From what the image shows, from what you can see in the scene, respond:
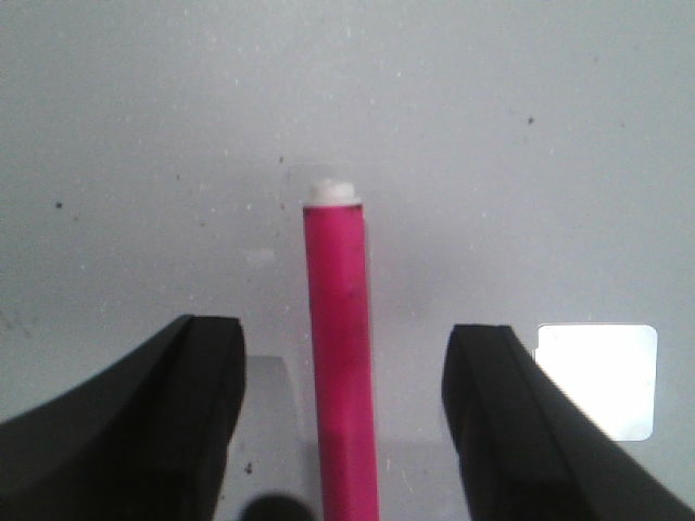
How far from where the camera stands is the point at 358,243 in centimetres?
13.3

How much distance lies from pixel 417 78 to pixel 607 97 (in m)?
0.050

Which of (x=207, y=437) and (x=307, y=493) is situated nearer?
(x=207, y=437)

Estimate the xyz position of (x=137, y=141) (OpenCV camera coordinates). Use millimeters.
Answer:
(-58, -26, 147)

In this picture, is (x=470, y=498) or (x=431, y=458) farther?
(x=431, y=458)

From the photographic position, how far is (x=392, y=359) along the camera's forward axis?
0.149 meters

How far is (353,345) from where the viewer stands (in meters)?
0.135

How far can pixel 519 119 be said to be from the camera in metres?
0.143

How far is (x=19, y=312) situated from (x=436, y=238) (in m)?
0.119

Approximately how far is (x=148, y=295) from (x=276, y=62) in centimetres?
7.4

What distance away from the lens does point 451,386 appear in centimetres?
10.6

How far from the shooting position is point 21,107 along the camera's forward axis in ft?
0.483

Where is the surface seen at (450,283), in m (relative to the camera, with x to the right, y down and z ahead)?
(0.028, 0.013, 0.147)

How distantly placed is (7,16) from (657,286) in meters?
0.191

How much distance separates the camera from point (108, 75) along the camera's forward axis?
146 mm

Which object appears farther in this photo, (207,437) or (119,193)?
(119,193)

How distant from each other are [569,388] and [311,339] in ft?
0.239

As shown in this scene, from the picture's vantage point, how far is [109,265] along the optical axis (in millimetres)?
150

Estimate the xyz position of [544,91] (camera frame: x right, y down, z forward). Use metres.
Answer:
(0.052, -0.038, 0.142)

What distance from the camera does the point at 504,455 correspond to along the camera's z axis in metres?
0.075

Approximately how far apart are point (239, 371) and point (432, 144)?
0.254 ft
